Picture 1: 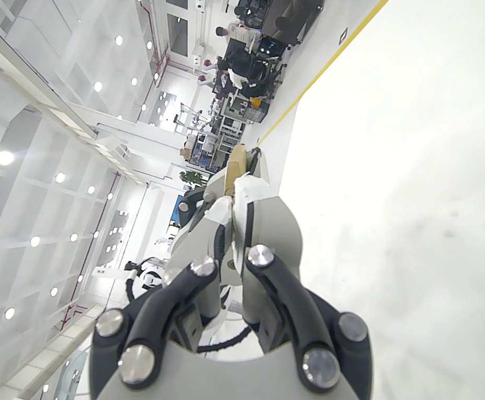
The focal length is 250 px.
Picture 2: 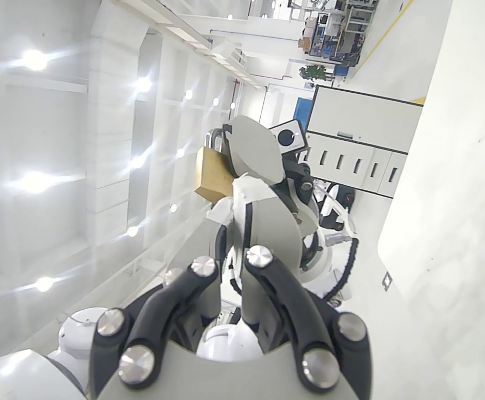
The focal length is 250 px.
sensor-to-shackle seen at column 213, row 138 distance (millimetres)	233
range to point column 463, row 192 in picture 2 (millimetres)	335
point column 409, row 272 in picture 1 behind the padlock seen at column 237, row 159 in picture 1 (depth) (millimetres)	67
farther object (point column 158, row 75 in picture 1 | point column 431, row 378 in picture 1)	point column 158, row 75 in picture 1
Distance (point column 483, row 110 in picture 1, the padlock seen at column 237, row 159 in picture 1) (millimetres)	209
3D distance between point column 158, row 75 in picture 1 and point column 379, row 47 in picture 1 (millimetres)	7263
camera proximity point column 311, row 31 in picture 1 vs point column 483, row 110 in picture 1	point column 483, row 110 in picture 1
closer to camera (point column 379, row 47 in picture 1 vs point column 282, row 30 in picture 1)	point column 379, row 47 in picture 1
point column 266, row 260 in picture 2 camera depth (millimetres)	106
